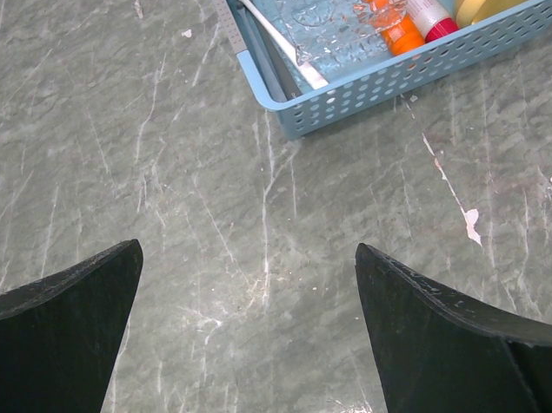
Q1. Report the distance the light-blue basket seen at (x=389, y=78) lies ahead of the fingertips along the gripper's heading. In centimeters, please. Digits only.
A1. 21.1

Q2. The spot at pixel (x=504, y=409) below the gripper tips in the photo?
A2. yes

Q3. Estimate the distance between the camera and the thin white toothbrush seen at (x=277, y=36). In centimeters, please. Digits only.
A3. 39.8

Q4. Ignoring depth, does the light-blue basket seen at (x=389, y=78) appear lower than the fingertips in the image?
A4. no

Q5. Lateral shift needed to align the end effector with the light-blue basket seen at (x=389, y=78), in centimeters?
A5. 11.4 to the right

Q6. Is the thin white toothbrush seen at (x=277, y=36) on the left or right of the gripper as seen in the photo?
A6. right

